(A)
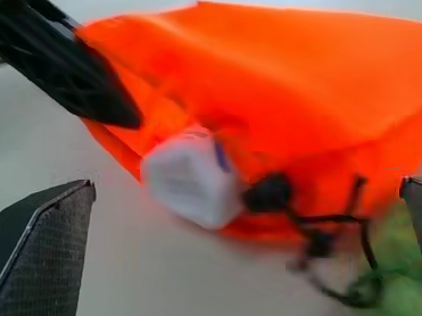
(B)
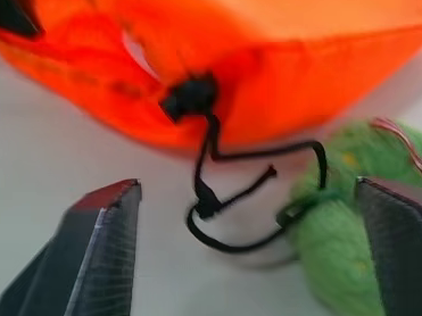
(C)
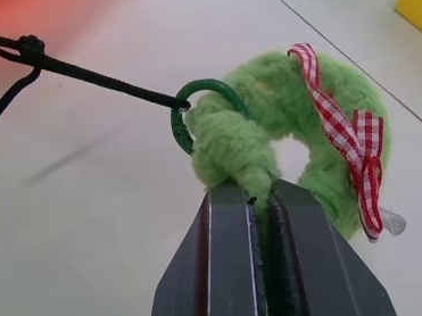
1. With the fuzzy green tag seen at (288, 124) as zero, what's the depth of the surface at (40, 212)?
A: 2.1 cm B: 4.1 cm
A
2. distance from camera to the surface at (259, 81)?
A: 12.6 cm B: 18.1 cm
A
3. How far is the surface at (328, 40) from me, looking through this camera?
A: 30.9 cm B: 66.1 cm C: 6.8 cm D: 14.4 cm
A
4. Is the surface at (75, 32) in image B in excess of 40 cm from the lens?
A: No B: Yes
A
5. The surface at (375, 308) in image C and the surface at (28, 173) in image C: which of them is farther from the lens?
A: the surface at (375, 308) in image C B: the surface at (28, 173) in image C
B
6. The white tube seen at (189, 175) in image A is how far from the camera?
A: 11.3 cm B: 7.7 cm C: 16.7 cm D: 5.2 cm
C
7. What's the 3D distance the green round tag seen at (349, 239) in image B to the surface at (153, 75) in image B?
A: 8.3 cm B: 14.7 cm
A
